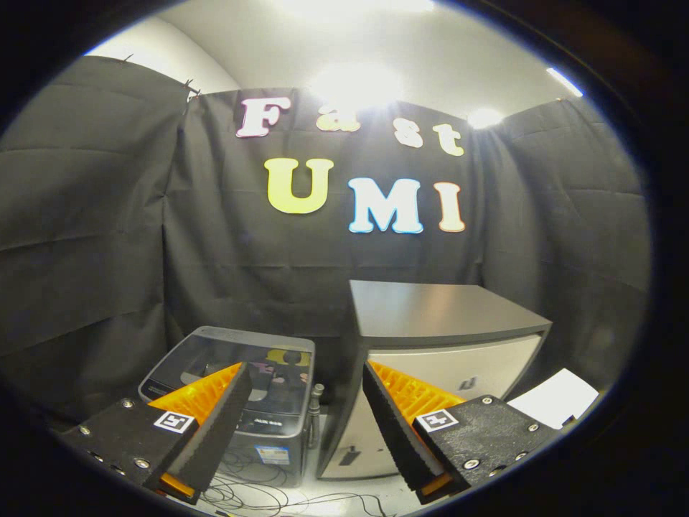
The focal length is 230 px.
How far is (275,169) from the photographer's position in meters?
1.020

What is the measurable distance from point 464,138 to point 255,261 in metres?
1.530

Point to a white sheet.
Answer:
(554, 394)

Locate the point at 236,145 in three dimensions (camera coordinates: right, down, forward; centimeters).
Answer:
(-49.1, -63.4, 91.8)

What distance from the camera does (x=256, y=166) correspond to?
99.1 centimetres

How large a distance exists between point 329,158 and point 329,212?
1.074 ft

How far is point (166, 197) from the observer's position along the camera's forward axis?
0.769 meters

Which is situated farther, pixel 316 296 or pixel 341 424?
pixel 316 296

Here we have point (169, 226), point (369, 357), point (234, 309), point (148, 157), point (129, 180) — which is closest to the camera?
point (369, 357)

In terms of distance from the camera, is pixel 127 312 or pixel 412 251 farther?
pixel 412 251

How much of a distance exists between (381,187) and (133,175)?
1.121 m

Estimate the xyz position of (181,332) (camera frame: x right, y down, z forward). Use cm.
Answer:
(-76.7, 40.6, 86.9)

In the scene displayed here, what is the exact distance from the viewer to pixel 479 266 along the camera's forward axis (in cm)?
117.3

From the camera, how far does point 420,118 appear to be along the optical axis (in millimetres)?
1152

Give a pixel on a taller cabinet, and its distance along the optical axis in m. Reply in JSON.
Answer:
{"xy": [434, 323], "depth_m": 0.365}

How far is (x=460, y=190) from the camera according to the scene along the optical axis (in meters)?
1.177

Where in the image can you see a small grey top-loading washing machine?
[291, 395]

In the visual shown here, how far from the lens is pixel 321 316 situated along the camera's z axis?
1.098m

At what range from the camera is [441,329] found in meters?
0.340

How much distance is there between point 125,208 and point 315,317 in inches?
39.71
